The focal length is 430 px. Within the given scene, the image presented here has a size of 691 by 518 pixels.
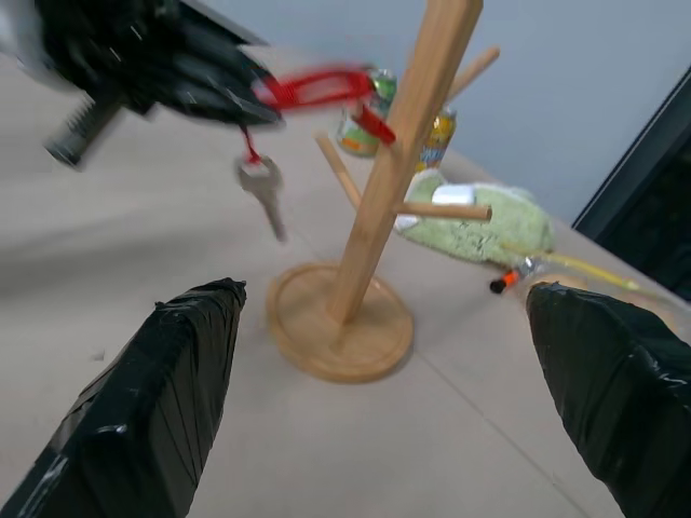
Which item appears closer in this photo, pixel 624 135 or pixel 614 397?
pixel 614 397

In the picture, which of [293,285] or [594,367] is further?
[293,285]

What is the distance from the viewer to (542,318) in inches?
3.80

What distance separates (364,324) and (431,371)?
66mm

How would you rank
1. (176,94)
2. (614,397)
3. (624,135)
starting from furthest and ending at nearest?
(624,135) → (176,94) → (614,397)

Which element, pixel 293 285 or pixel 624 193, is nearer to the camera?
pixel 293 285

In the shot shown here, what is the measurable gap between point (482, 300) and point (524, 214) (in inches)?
5.27

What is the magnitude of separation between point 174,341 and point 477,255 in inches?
17.07

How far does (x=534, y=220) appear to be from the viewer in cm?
49.1

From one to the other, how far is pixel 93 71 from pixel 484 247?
1.285ft

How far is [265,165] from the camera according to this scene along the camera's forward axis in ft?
0.811

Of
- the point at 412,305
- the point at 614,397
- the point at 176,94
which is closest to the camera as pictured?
the point at 614,397

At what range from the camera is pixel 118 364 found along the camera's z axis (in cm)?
6.4

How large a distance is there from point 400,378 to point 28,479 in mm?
297

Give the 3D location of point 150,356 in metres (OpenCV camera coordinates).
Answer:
(-0.029, 0.015, 0.065)

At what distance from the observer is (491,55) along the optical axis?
10.59 inches

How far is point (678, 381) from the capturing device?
59mm

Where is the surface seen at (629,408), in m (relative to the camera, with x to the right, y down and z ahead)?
(0.046, 0.024, 0.066)

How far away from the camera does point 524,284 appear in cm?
44.3

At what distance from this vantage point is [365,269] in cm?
31.2

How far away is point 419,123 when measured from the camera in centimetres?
24.3

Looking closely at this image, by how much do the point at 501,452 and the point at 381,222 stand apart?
0.613 ft

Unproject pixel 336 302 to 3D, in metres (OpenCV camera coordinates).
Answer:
(-0.001, 0.036, 0.337)
